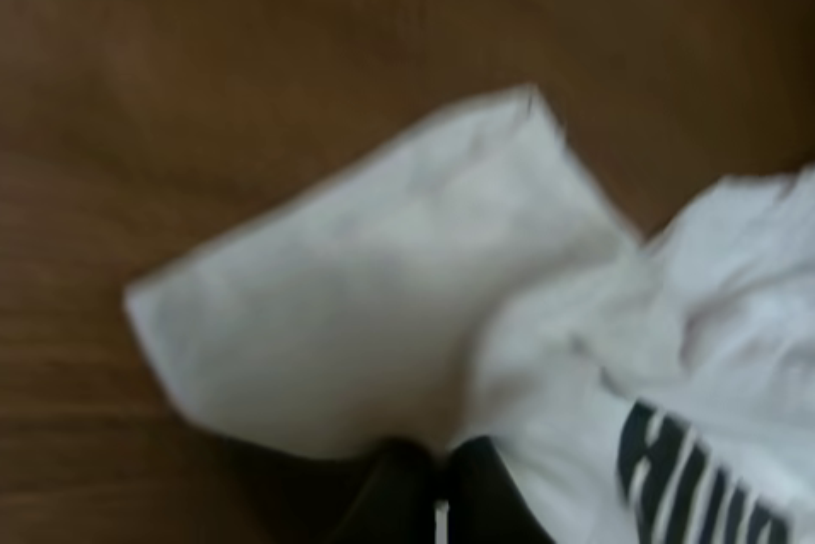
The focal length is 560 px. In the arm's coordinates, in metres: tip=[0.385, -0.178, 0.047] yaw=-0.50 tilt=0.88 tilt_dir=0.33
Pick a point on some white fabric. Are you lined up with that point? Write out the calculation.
White fabric: pixel (442, 306)
Where the gripper would land if lowered straight down: (284, 393)
Offset right in the image ≈ 0.053 m
Offset up in the image ≈ 0.024 m
Image right, in the arm's axes = (cos(yaw), sin(yaw)) = (cos(-0.50), sin(-0.50)) = (0.878, -0.479)
Image up, in the arm's axes = (-sin(yaw), cos(yaw)) = (0.479, 0.878)
Move = offset right × image right + offset up × image up = 0.053 × (0.878, -0.479) + 0.024 × (0.479, 0.878) = (0.058, -0.004) m
New position = tip + move = (0.385, -0.178) + (0.058, -0.004) = (0.443, -0.182) m
Length of the move = √(0.058² + (-0.004)²) = 0.058 m
Lined up (within 0.02 m)? 0.058 ≥ 0.02, so no
